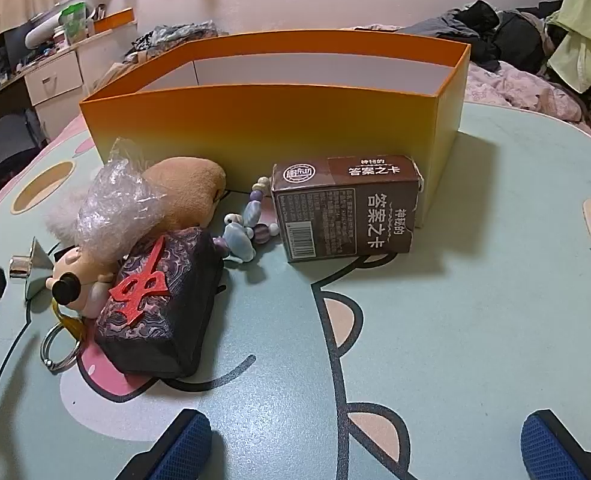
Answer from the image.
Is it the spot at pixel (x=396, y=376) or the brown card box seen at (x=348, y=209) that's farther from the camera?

It would be the brown card box seen at (x=348, y=209).

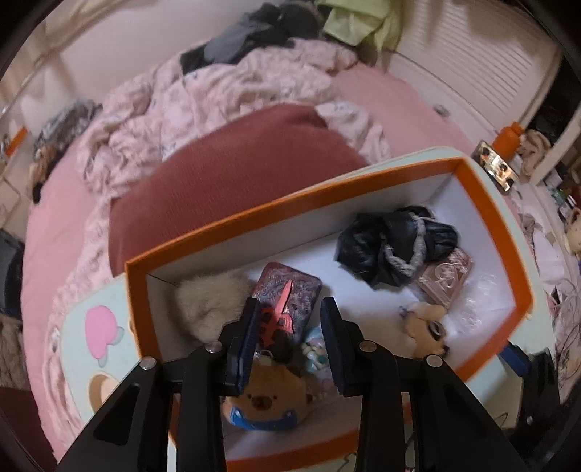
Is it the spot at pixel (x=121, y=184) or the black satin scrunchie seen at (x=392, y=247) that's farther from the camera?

It would be the spot at pixel (x=121, y=184).

